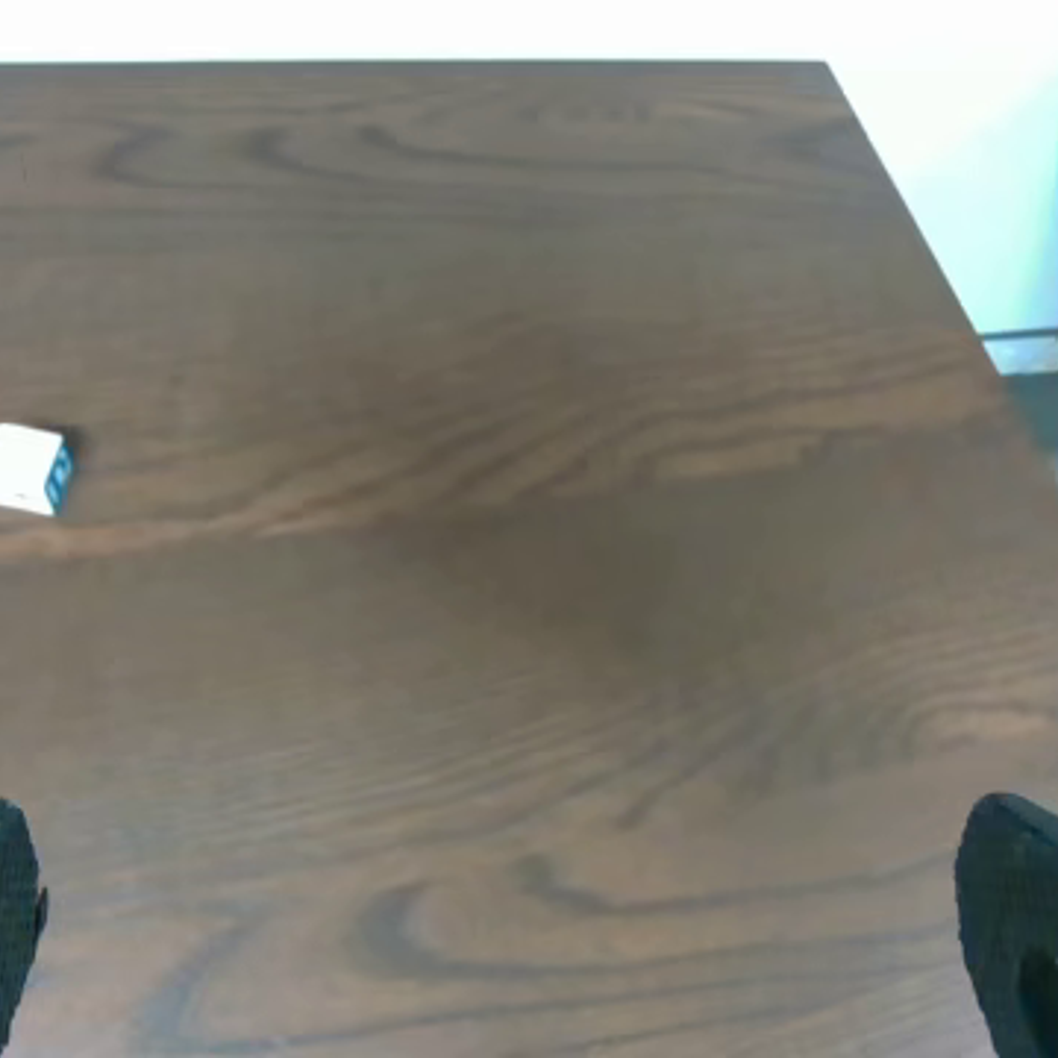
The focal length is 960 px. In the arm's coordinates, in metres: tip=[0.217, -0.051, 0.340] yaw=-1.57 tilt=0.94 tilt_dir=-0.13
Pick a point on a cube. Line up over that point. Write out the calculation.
Cube: pixel (24, 471)
Going straight down, the gripper lands at: (333, 999)
Gap right in the image ≈ -0.163 m
Gap up in the image ≈ 0.218 m
Image right, in the arm's axes = (cos(yaw), sin(yaw)) = (cos(-1.57), sin(-1.57)) = (0.001, -1.000)
Image up, in the arm's axes = (-sin(yaw), cos(yaw)) = (1.000, 0.001)
Move = gap right · image right + gap up · image up = -0.163 · (0.001, -1.000) + 0.218 · (1.000, 0.001) = (0.218, 0.163) m
Goal = tip + move = (0.217, -0.051) + (0.218, 0.163) = (0.435, 0.112) m
Distance to move = √(0.218² + 0.163²) = 0.272 m
Lined up to begin with (within 0.02 m)? 0.272 ≥ 0.02, so no
